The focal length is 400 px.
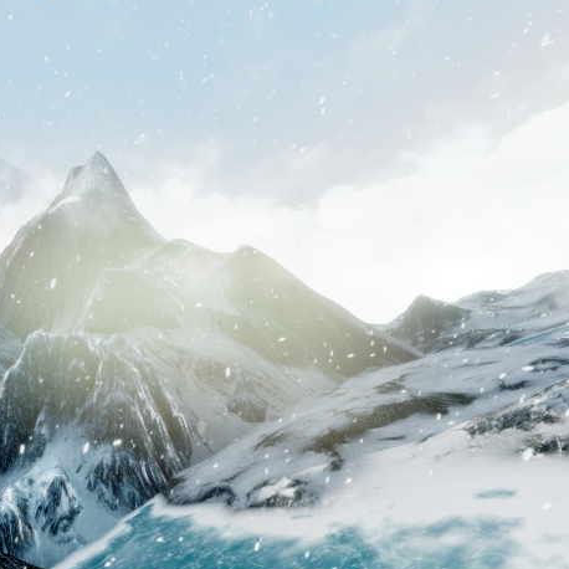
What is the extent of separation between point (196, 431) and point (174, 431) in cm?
119

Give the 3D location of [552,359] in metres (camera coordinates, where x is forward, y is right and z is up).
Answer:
(12.58, 7.85, -2.22)

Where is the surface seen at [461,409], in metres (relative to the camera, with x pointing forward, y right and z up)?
(10.60, 4.41, -3.15)

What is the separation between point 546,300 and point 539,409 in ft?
92.1

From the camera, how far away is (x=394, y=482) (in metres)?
7.54

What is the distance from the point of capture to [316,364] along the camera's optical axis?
2085 centimetres

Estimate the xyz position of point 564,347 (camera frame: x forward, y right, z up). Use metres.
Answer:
(14.64, 9.55, -2.15)

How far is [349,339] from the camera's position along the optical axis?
79.2ft

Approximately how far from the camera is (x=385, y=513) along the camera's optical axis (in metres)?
6.58

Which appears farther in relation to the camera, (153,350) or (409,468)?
(153,350)

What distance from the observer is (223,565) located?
6627mm

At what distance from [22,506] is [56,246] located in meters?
33.2

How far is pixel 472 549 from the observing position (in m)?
5.32

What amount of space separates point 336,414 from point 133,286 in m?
15.4

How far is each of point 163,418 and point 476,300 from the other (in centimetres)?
5313

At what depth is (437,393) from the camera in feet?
39.1

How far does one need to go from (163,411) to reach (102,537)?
18.4ft

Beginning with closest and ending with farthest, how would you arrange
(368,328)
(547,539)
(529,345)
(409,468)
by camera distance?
1. (547,539)
2. (409,468)
3. (529,345)
4. (368,328)

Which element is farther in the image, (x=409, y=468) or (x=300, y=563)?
(x=409, y=468)

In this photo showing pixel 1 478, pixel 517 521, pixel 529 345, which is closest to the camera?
pixel 517 521

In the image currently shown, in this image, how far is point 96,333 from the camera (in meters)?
20.3

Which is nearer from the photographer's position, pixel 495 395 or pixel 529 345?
pixel 495 395

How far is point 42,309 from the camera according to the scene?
3168 centimetres
